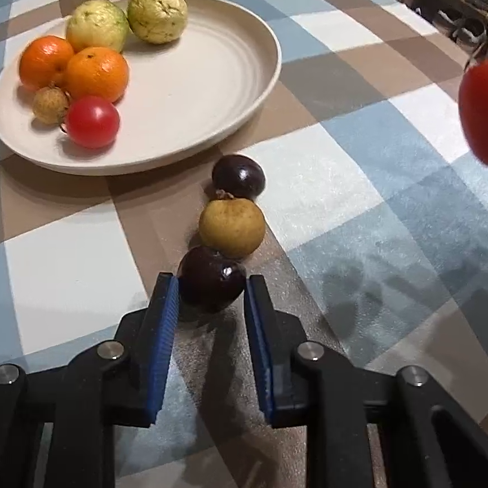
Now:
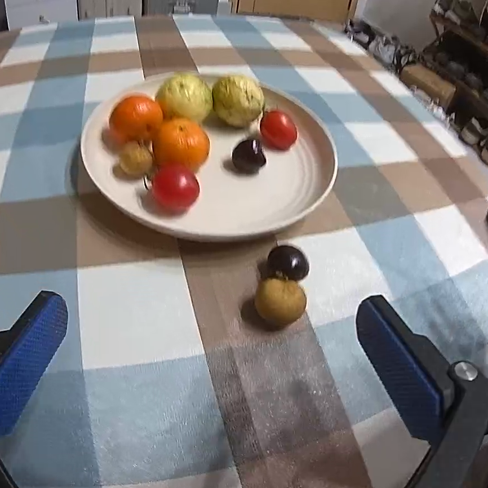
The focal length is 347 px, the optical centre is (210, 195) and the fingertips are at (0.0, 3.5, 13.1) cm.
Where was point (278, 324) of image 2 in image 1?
[231, 255]
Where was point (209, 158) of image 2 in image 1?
[131, 82]
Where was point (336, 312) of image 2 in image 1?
[312, 228]
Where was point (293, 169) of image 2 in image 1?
[231, 71]
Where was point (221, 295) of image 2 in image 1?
[163, 232]
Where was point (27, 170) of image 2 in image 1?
out of view
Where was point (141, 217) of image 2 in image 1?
[61, 165]
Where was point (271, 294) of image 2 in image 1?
[212, 220]
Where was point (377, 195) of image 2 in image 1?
[340, 83]
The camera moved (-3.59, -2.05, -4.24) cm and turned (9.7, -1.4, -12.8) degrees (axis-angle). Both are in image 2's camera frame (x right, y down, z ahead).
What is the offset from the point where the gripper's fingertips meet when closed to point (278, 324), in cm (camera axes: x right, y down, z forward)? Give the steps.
Match in image 1: (231, 255)
Lens distortion: too large to triangulate
Depth by eye ≈ 20.0 cm
Right of the camera ≈ 4.2 cm
Down from the camera ≈ 8.0 cm
From the fingertips = (right, down, depth) - fingertips = (4.2, 8.0, 20.0) - (0.0, 3.5, 13.1) = (4.2, 4.5, 6.9) cm
Would closing now pinch that exact spot? no
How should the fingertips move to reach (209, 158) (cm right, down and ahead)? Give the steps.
Match in image 1: (131, 82)
Lens distortion: small
Corrected for the turn = (131, 82) rotated by (-9.7, 1.4, 12.8) degrees = (162, 131)
Disparity in x = 162 - 209 = -47 px
Pixels from centre = 162 - 210 = -48 px
Depth = (focal length * move right - pixels from centre * move ahead) / disparity = (347 * (-3.59) - (-48) * (-4.24)) / (-47) = (-1245.73 - 203.52) / (-47) = -1449.25 / (-47) = 30.8 cm
Right of the camera = (x - centre x) * depth / focal length = (209 - 210) * 30.8 / 347 = -0.1 cm
Down from the camera = (y - centre y) * depth / focal length = (158 - 195) * 30.8 / 347 = -3.3 cm
From the fingertips = (right, down, depth) - fingertips = (-0.1, -3.3, 30.8) - (0.0, 3.5, 13.1) = (-0.1, -6.8, 17.7) cm
Would closing now pinch that exact spot? no
